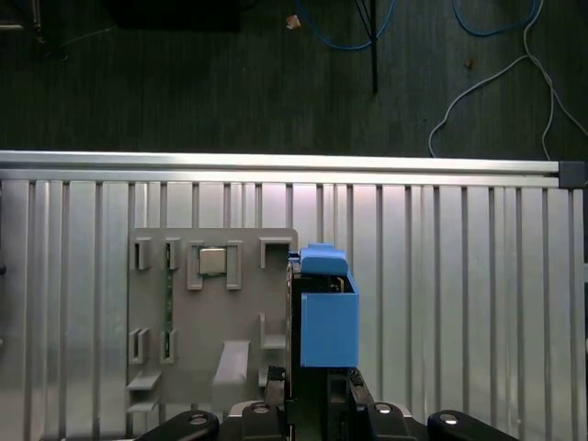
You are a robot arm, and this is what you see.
The photo places the grey parts fixture at (208, 312) at a depth of 18 in.
The surface at (366, 193) appears at a camera distance of 19 in.
The estimated depth of the surface at (537, 47) from the camera is 55 in.
In camera coordinates, the surface at (534, 351) has a depth of 19 in.
In the real scene, the surface at (537, 47) and the grey parts fixture at (208, 312) are separated by 64 in, point to point.
The camera depth at the surface at (402, 106) is 53 in.
The surface at (450, 357) sits 19 in from the camera.
The distance between the lens and the surface at (180, 209) is 18 in.
